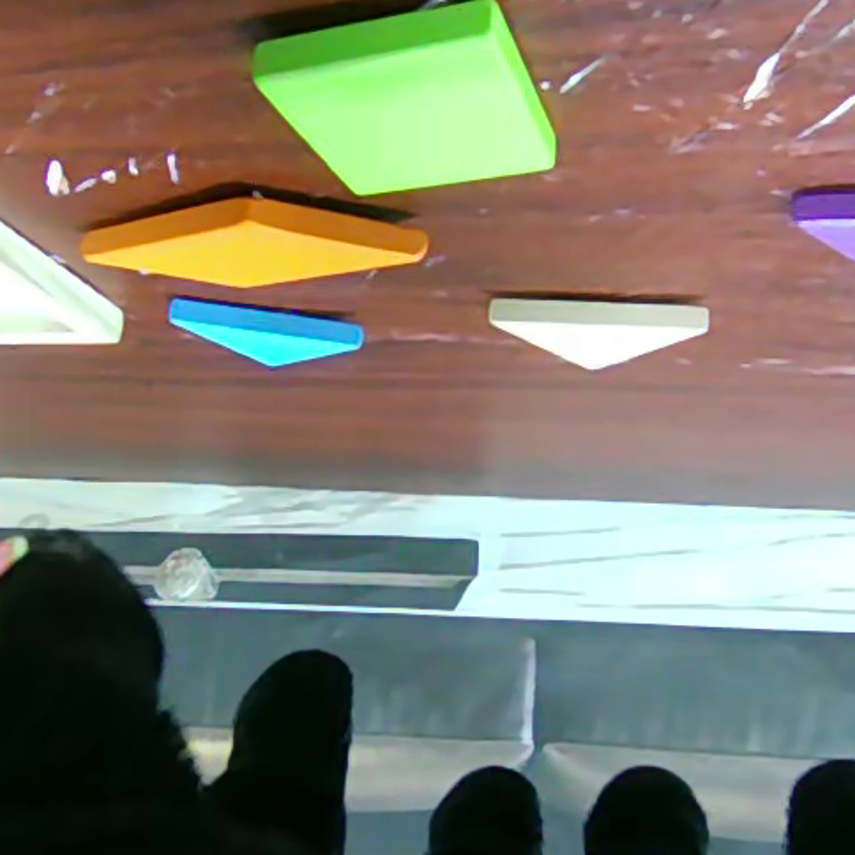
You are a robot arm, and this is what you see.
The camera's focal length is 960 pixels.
What's the range from the camera to the green square? No need to be exact.
~186 mm
I'm wondering whether the green square is less wide than 99 mm. (Y/N)
Y
How far from the camera would you say the blue triangle near (269, 334) is? No need to be exact.
~326 mm
